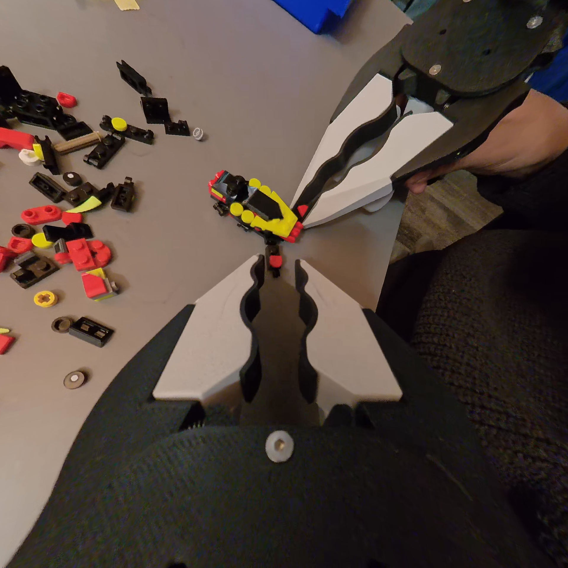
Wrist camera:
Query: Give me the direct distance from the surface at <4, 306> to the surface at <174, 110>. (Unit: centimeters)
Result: 16.0 cm
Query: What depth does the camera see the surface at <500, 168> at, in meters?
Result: 0.193 m
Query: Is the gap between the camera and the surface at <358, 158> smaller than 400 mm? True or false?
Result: True
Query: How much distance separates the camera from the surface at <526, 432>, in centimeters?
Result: 10.8 cm
